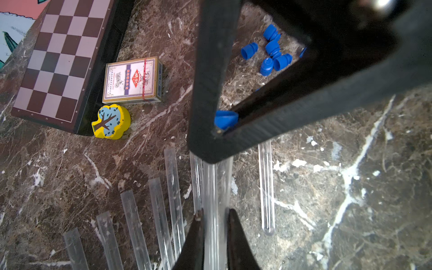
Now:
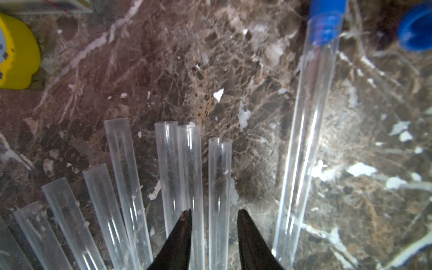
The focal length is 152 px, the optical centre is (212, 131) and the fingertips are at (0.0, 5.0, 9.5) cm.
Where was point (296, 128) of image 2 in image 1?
[261, 144]
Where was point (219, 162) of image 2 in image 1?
[225, 169]
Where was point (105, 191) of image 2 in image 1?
[157, 196]
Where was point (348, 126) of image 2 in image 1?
[286, 141]
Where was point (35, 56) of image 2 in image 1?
[128, 122]
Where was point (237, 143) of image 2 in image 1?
[233, 156]
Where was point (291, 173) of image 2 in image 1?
[263, 170]
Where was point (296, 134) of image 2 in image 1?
[261, 147]
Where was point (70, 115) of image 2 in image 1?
[141, 151]
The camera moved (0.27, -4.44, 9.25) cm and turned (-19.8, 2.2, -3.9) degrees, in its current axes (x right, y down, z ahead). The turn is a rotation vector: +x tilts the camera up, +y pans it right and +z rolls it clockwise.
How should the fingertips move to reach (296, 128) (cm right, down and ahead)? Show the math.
Same point in image 1: (261, 144)
Lens distortion: small
With the camera's turn undone = (261, 144) rotated by (19.8, -2.2, 3.9) degrees = (257, 94)
Disparity in x = 257 - 296 = -39 px
Pixels from centre = 257 - 212 = 45 px
Depth = (focal length * move right - pixels from centre * move ahead) / disparity = (152 * 0.27 - 45 * 9.25) / (-39) = (41.04 - 416.25) / (-39) = -375.21 / (-39) = 9.6 cm
Right of the camera = (x - centre x) * depth / focal length = (296 - 212) * 9.6 / 152 = 5.3 cm
Down from the camera = (y - centre y) * depth / focal length = (128 - 131) * 9.6 / 152 = -0.2 cm
Offset = (right, down, depth) - fingertips = (5.3, -0.2, 9.6) - (0.0, 5.0, 9.5) = (5.3, -5.2, 0.1) cm
Between the fingers? no
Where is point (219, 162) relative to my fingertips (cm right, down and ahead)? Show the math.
Same point in image 1: (225, 169)
Lens distortion: small
With the camera's turn undone = (225, 169) rotated by (19.8, -2.2, 3.9) degrees = (218, 116)
Disparity in y = 116 - 162 = -46 px
Pixels from centre = 116 - 131 = -15 px
Depth = (focal length * move down - pixels from centre * move ahead) / disparity = (152 * (-4.44) - (-15) * 9.25) / (-46) = (-674.88 - (-138.75)) / (-46) = -536.13 / (-46) = 11.7 cm
Right of the camera = (x - centre x) * depth / focal length = (219 - 212) * 11.7 / 152 = 0.5 cm
Down from the camera = (y - centre y) * depth / focal length = (162 - 131) * 11.7 / 152 = 2.4 cm
Offset = (right, down, depth) - fingertips = (0.5, 2.4, 11.7) - (0.0, 5.0, 9.5) = (0.5, -2.6, 2.2) cm
Between the fingers? no
